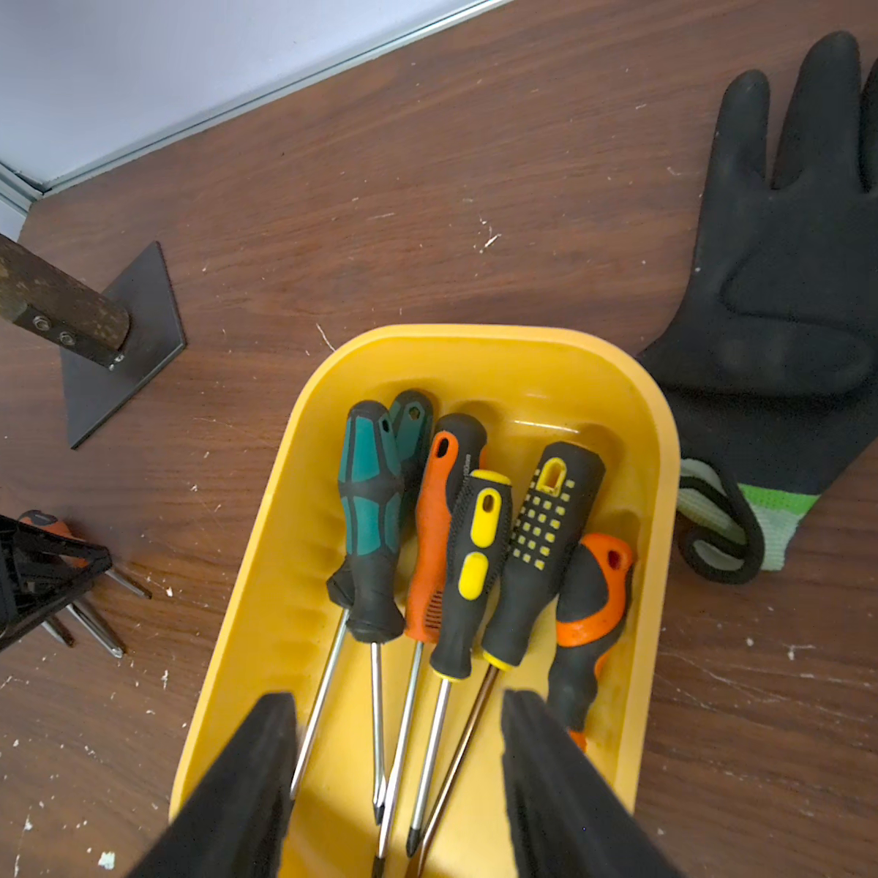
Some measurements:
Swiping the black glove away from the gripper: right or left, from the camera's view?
right
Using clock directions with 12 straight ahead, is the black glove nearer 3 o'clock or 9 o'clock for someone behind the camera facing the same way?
3 o'clock
